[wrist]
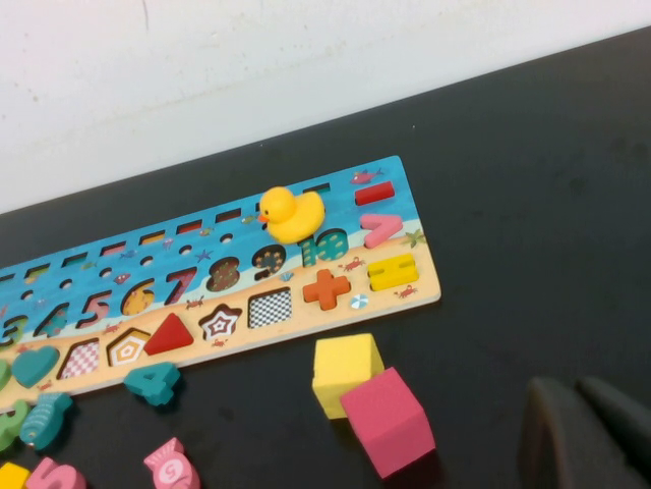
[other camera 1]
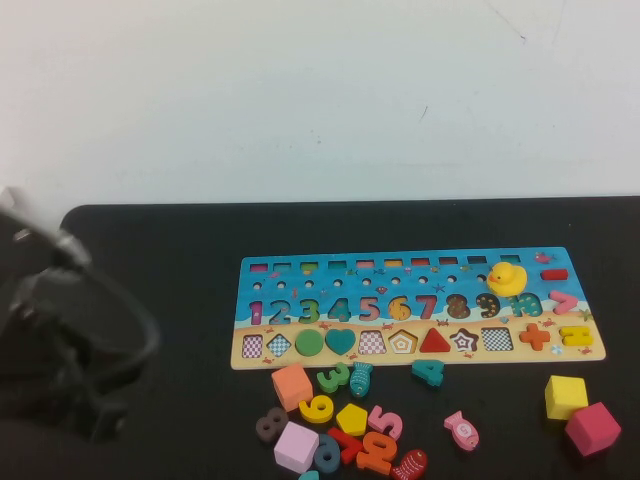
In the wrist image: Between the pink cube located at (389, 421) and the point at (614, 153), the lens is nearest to the pink cube located at (389, 421).
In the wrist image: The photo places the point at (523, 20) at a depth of 544mm.
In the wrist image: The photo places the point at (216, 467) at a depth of 341mm.
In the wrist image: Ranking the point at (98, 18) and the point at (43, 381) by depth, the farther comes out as the point at (98, 18).
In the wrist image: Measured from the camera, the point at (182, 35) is 533mm away.
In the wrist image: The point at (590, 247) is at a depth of 386mm.
